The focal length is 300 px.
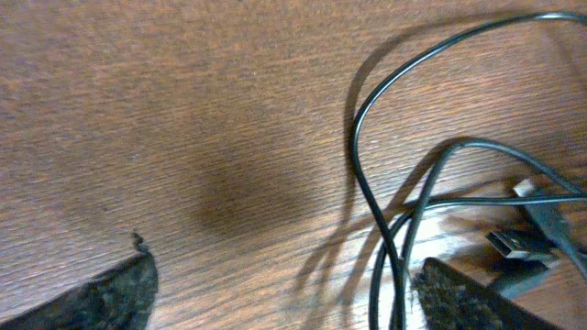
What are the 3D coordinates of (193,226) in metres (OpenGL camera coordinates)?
(-0.041, -0.025, -0.120)

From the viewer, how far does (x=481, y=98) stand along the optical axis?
0.14 m

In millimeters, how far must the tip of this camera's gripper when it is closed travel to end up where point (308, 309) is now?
45

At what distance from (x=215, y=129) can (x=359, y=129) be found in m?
0.06

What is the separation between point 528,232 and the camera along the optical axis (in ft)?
0.48

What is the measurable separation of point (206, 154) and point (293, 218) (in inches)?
1.75

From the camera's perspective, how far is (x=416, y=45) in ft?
0.44

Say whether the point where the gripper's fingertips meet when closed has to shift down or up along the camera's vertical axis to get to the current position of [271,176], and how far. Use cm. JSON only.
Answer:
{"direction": "up", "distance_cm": 2.9}

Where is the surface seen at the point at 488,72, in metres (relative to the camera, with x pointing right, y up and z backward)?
(0.093, 0.044, -0.141)

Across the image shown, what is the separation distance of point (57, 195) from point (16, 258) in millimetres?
27

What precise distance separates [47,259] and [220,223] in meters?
0.07

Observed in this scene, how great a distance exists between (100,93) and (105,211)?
0.150 ft

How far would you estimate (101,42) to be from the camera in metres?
0.11

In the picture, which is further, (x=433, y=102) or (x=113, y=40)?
(x=433, y=102)

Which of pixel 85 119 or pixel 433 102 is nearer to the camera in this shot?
pixel 85 119

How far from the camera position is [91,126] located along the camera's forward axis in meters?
0.11

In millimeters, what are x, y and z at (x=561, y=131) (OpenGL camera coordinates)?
(135, 17, -149)

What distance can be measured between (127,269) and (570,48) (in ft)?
0.70

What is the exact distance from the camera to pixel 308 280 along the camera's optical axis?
0.13 m

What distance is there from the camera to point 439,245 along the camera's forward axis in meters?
0.14

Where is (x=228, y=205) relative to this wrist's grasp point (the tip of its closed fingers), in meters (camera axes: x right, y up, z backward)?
(-0.026, 0.017, -0.027)

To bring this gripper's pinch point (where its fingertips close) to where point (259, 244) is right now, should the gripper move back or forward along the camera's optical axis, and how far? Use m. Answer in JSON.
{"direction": "forward", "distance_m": 0.029}

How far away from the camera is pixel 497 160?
0.468 feet

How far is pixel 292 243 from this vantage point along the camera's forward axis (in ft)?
0.42
